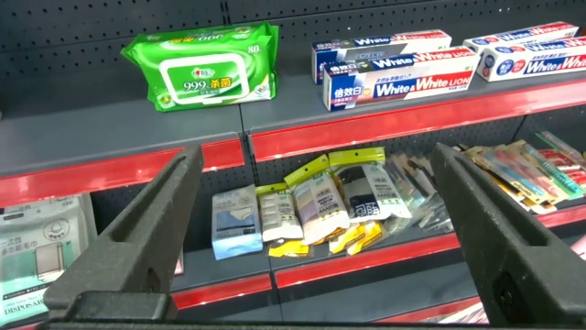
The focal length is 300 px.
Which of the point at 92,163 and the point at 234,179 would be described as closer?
the point at 92,163

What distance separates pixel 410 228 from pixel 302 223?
26.4 cm

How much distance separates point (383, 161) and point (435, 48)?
1.280 ft

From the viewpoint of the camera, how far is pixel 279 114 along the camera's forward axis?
0.44m

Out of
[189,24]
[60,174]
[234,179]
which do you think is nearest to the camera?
[60,174]

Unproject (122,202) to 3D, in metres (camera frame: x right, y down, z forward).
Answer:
(-0.444, 0.091, 0.809)

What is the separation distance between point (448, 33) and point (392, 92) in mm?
310

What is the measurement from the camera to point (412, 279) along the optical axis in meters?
1.02

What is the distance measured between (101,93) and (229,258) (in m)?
0.45

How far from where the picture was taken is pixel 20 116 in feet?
1.63

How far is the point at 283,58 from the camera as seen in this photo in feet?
1.92

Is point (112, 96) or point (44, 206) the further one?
point (44, 206)

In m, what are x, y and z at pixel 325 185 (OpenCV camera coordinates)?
(0.093, 0.046, 0.777)

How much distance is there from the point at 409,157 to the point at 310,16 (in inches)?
19.47

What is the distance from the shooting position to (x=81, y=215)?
724 millimetres

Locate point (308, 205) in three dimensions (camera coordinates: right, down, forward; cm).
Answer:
(4.8, 9.6, 76.4)

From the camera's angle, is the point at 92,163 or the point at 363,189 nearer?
the point at 92,163

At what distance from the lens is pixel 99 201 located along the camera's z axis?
2.620 ft

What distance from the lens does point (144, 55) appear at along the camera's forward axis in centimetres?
40.6

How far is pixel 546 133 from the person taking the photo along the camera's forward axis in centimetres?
94.3

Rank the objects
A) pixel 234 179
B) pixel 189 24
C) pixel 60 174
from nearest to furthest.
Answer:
pixel 60 174 < pixel 189 24 < pixel 234 179

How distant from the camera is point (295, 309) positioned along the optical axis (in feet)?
3.17

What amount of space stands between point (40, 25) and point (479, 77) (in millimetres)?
754
